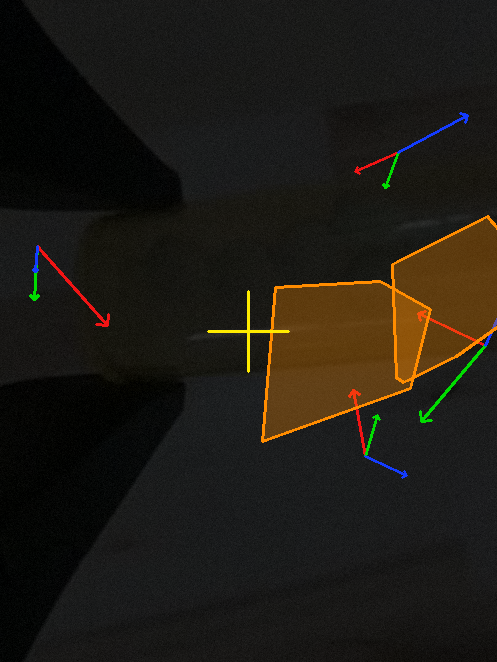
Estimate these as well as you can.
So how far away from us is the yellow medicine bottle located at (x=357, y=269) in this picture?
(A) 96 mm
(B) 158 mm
A
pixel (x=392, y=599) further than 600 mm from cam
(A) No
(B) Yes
A
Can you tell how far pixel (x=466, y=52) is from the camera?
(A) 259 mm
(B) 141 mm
A
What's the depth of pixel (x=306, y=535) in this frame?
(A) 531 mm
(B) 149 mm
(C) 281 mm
C
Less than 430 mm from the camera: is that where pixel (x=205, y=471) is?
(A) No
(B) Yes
B
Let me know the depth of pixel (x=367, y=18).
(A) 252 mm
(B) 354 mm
A
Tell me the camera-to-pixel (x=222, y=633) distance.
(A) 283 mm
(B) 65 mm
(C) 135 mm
A
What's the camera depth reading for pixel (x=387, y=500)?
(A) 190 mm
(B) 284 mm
B
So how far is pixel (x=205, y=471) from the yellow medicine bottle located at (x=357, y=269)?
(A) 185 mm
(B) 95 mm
A
